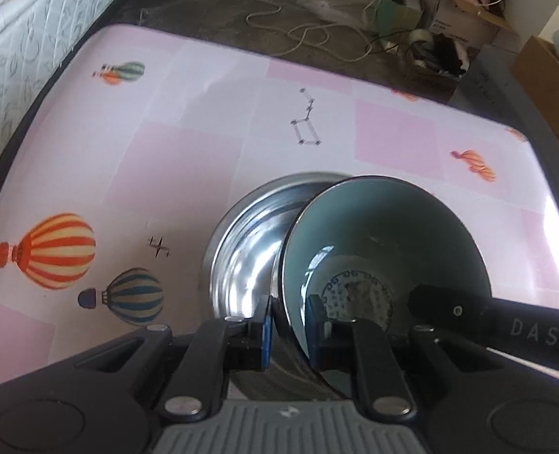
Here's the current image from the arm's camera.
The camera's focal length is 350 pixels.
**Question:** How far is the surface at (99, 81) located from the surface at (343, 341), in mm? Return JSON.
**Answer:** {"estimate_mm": 353}

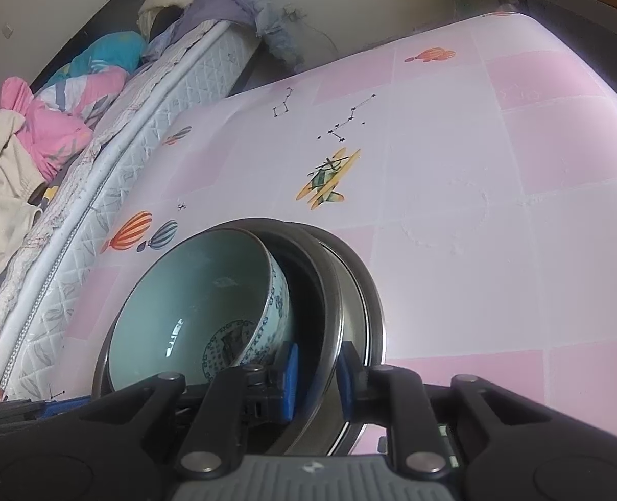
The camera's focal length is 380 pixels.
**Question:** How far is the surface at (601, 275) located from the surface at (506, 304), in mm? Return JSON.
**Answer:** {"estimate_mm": 58}

